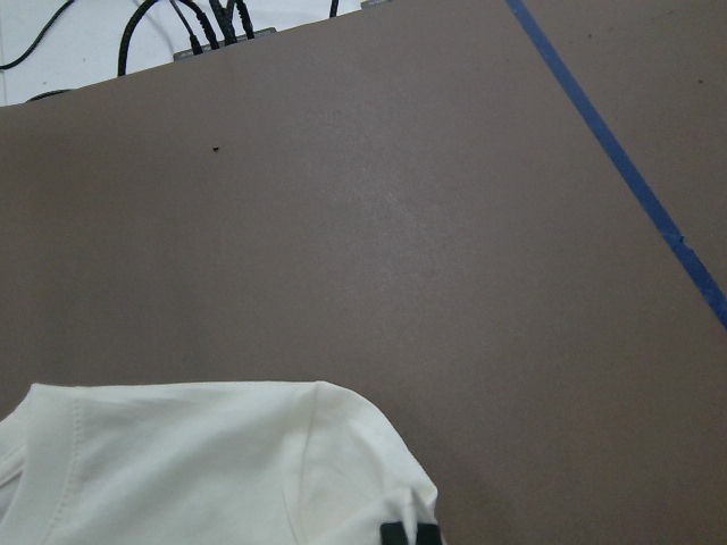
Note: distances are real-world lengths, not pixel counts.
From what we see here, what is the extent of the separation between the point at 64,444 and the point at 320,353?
0.402 feet

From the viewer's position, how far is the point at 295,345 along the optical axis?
0.841 feet

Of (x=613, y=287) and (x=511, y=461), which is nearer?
(x=511, y=461)

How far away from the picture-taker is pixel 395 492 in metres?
0.198

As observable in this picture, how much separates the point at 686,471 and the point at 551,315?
0.087 meters

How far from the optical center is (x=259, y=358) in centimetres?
25.4

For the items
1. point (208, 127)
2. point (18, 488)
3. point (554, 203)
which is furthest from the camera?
point (208, 127)

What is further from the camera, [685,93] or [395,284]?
[685,93]

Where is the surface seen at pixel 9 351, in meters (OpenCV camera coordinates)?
(-0.176, 0.040, 0.259)

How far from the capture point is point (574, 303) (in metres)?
0.262

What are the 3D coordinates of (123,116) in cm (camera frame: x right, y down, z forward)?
(-14.8, -9.4, 32.1)

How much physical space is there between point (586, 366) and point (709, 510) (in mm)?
75

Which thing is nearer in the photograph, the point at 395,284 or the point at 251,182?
the point at 395,284

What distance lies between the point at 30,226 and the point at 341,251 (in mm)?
173

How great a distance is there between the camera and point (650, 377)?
0.245 meters

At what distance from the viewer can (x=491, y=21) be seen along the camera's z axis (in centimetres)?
34.7

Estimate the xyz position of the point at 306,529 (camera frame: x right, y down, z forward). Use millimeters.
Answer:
(-24, 107, 217)

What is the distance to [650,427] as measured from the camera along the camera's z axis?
0.772 ft

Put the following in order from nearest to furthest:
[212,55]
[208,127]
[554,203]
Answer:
[554,203]
[208,127]
[212,55]

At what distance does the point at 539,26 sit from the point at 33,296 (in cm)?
34.2

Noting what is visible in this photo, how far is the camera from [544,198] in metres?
0.288

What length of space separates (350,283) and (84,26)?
0.428 m

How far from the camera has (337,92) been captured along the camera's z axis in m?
0.324
